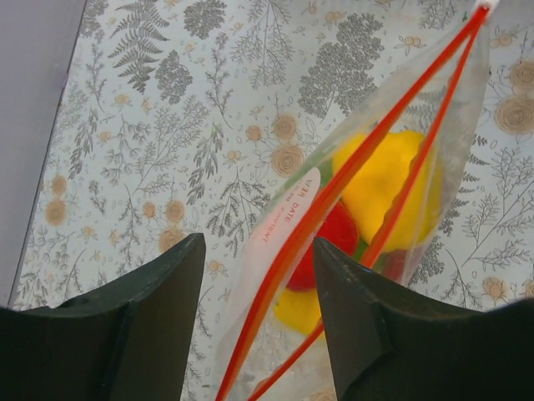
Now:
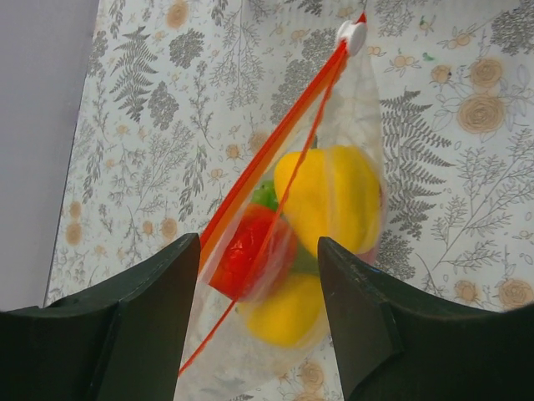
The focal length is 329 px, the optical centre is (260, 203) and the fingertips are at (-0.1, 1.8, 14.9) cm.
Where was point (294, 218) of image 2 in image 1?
[356, 205]
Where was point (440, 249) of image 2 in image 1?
[470, 246]
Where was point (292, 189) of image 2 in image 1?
[356, 175]
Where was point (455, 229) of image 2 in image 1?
[486, 227]
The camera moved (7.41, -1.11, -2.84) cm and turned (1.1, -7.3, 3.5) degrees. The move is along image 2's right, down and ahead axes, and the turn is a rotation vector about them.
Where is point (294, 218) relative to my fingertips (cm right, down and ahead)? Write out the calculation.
Match in image 1: (356, 205)
Lens distortion: small
Corrected for the turn = (356, 205) rotated by (-1.1, 7.3, -3.5) degrees = (404, 204)
Parallax in x = 404 - 294 = 110 px
Pixels from centre = 404 - 260 = 144 px
Depth = (focal length · move right - pixels from centre · move ahead) / parallax = (329 · 7.41 - 144 · (-2.84)) / 110 = (2437.89 - (-408.96)) / 110 = 2846.85 / 110 = 25.9 cm
Right of the camera = (x - centre x) · depth / focal length = (294 - 260) · 25.9 / 329 = 2.7 cm
Down from the camera = (y - centre y) · depth / focal length = (218 - 203) · 25.9 / 329 = 1.2 cm
From the fingertips = (right, down, depth) - fingertips = (2.7, 1.2, 25.9) - (-0.1, 1.8, 14.9) = (2.8, -0.6, 11.0) cm
If I closed now, would that point be between the fingertips? no
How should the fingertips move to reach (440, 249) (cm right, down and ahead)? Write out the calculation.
Match in image 1: (470, 246)
Lens distortion: small
Corrected for the turn = (470, 246) rotated by (-1.1, 7.3, -3.5) degrees = (538, 241)
Parallax in x = 538 - 440 = 98 px
Pixels from centre = 538 - 260 = 278 px
Depth = (focal length · move right - pixels from centre · move ahead) / parallax = (329 · 7.41 - 278 · (-2.84)) / 98 = (2437.89 - (-789.52)) / 98 = 3227.41 / 98 = 32.9 cm
Right of the camera ≈ 18.2 cm
Down from the camera ≈ 4.6 cm
From the fingertips = (right, down, depth) - fingertips = (18.2, 4.6, 32.9) - (-0.1, 1.8, 14.9) = (18.3, 2.8, 18.0) cm
If I closed now, would that point be between the fingertips? no
